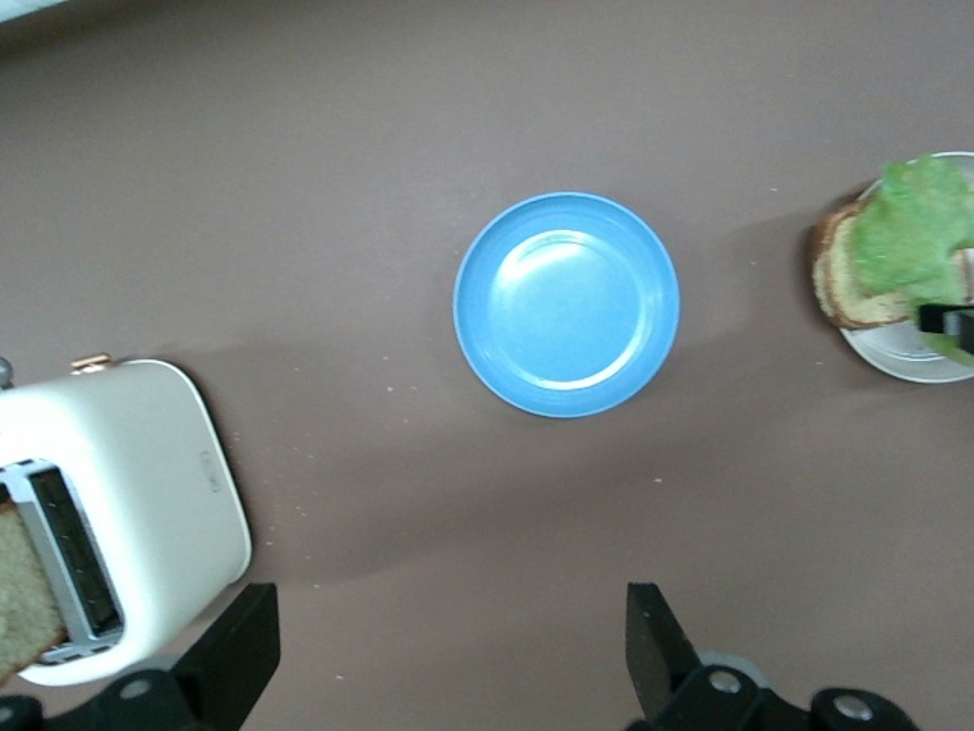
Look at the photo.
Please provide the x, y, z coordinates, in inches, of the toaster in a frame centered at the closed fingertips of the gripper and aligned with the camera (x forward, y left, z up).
(10.1, 10.2, -0.6)

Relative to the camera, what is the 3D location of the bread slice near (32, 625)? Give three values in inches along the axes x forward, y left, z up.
(16.1, 12.6, -7.0)

